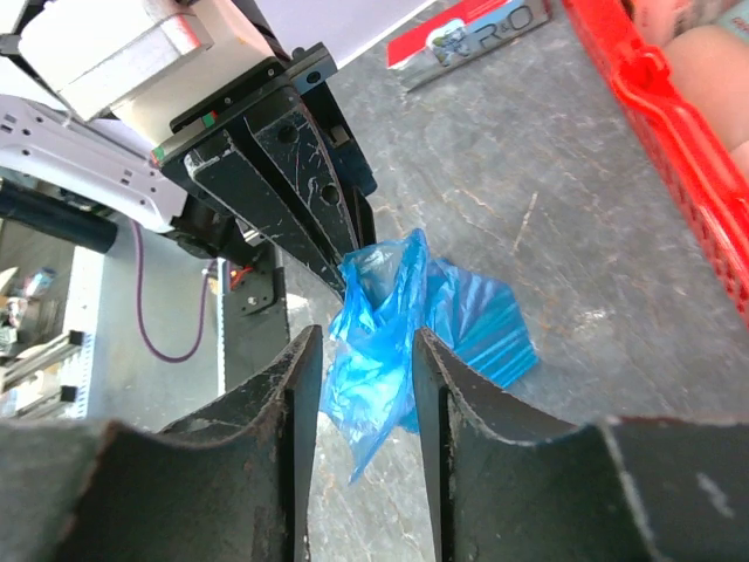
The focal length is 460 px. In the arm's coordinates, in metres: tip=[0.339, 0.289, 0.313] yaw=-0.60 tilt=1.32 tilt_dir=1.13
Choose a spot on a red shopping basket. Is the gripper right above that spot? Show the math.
Red shopping basket: at (708, 187)
Going straight down, the gripper lands at: (551, 416)
Error right in the image ~ 0.109 m
Error up in the image ~ 0.050 m
Image right, in the arm's axes = (cos(yaw), sin(yaw)) = (cos(-0.60), sin(-0.60)) = (0.825, -0.565)
Image up, in the arm's axes = (-sin(yaw), cos(yaw)) = (0.565, 0.825)
Move = error right * image right + error up * image up = 0.109 * (0.825, -0.565) + 0.050 * (0.565, 0.825) = (0.118, -0.020) m
New position = tip + move = (0.339, 0.289) + (0.118, -0.020) = (0.457, 0.269) m
Length of the move = sqrt(0.118**2 + (-0.020)**2) = 0.120 m
Lined up (within 0.02 m)? 0.120 >= 0.02, so no
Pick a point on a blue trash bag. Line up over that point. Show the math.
Blue trash bag: at (402, 292)
Going straight down, the gripper lands at: (551, 416)
Error right in the image ~ -0.010 m
Error up in the image ~ 0.032 m
Image right, in the arm's axes = (cos(yaw), sin(yaw)) = (cos(-0.60), sin(-0.60)) = (0.825, -0.565)
Image up, in the arm's axes = (-sin(yaw), cos(yaw)) = (0.565, 0.825)
Move = error right * image right + error up * image up = -0.010 * (0.825, -0.565) + 0.032 * (0.565, 0.825) = (0.010, 0.032) m
New position = tip + move = (0.339, 0.289) + (0.010, 0.032) = (0.349, 0.321) m
Length of the move = sqrt(0.010**2 + 0.032**2) = 0.034 m
Lined up already (within 0.02 m)? 0.034 >= 0.02, so no
